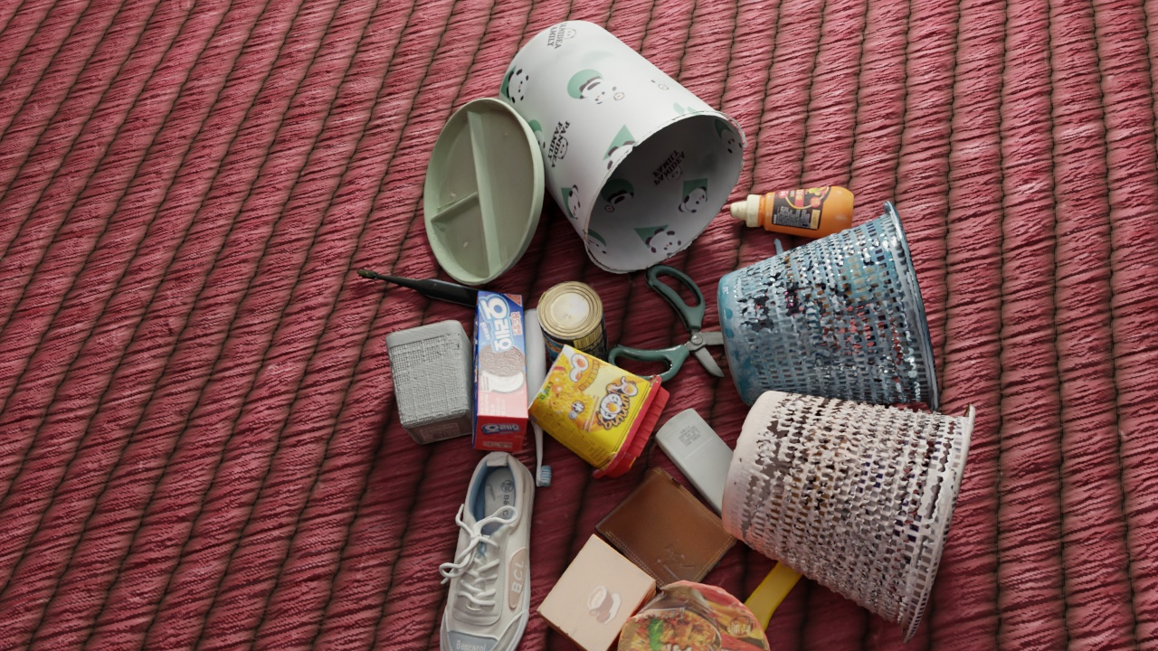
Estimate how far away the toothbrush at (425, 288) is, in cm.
105.8
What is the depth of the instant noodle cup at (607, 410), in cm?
90.4
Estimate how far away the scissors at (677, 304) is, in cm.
99.7
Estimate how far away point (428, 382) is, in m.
0.918
